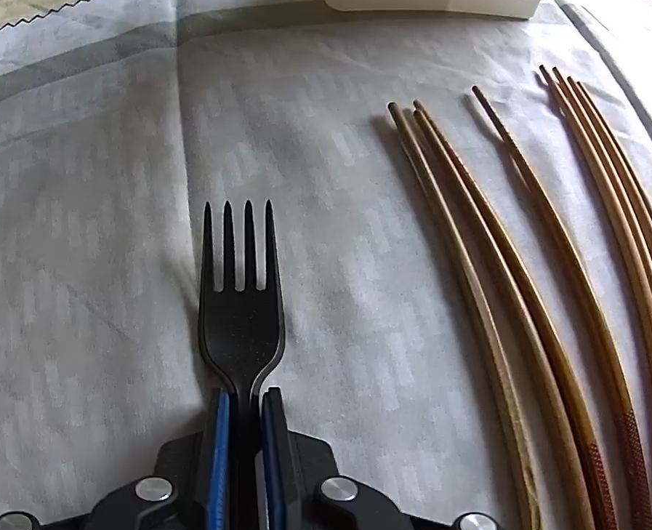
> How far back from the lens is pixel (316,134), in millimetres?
About 167 millimetres from the camera.
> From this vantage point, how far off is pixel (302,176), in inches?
Maybe 6.3 inches.
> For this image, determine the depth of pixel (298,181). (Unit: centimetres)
About 15.8 centimetres from the camera.
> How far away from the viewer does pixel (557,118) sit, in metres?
0.188 metres.
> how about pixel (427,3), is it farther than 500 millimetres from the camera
no
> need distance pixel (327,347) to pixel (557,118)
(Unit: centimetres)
The distance is about 15.8 centimetres.
